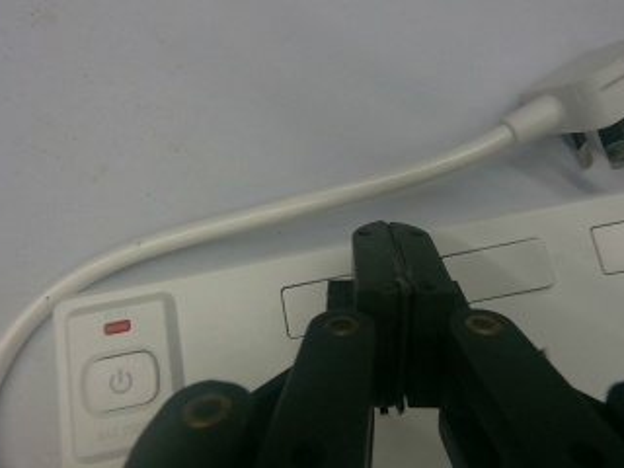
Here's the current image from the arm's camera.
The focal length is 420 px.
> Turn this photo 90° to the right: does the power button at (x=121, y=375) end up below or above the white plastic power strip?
above
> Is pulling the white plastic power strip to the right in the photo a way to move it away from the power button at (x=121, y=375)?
yes
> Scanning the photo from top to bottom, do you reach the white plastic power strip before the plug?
no
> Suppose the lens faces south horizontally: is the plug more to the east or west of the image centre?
west
